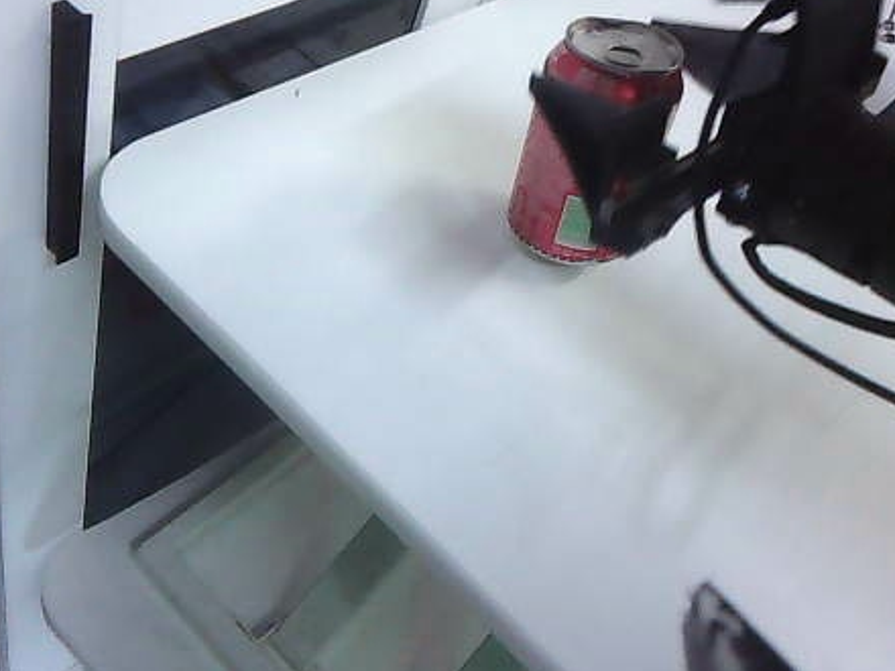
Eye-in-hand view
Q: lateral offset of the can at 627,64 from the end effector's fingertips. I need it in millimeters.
Right 99 mm
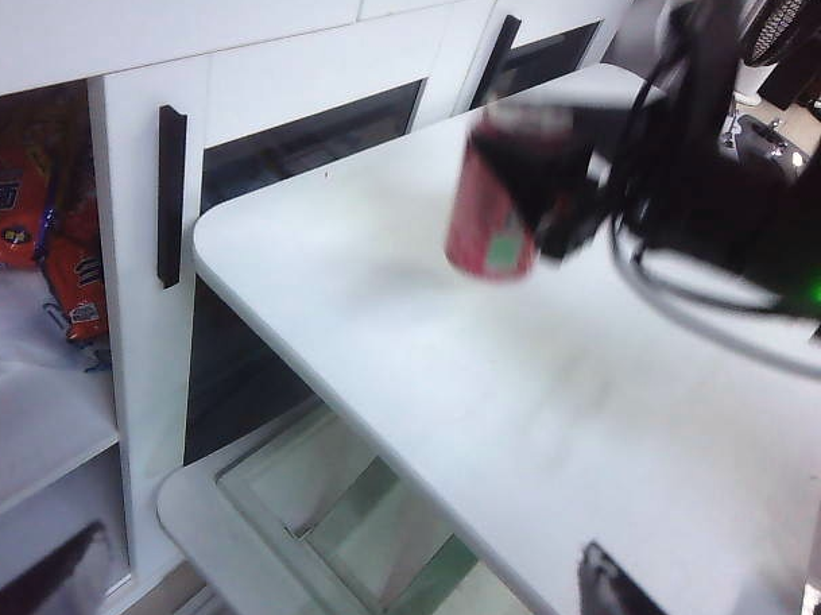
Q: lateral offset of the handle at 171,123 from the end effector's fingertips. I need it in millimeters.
Left 132 mm
